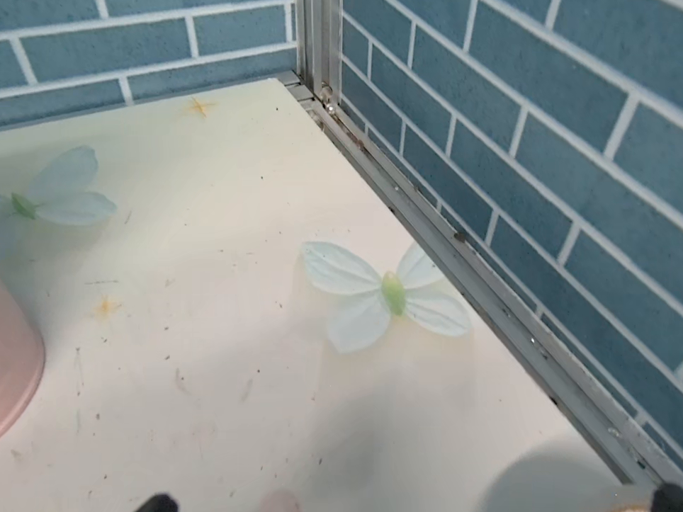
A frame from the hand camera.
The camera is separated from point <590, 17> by 229 mm.
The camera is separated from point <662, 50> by 199 mm.
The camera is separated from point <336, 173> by 376 mm.
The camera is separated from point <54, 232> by 322 mm.
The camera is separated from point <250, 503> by 219 mm.
